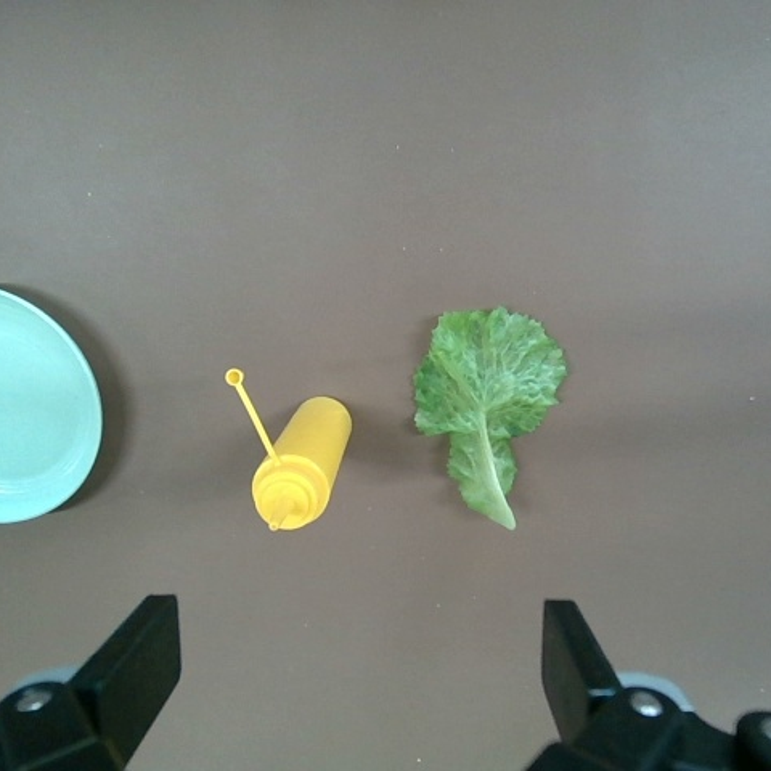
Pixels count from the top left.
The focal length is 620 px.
Q: Looking through the gripper camera, what's the vertical distance between the gripper's aim line and the green lettuce leaf (cm)?
A: up: 3.1 cm
Q: quick check: the yellow squeeze bottle left or right of the tool tip
A: left
Q: Which direction, left or right, aligns the end effector with the green lettuce leaf?
A: right
Q: Along the gripper's pointing direction, how far is the fingertip plane from the green lettuce leaf (cm)?
A: about 32.4 cm
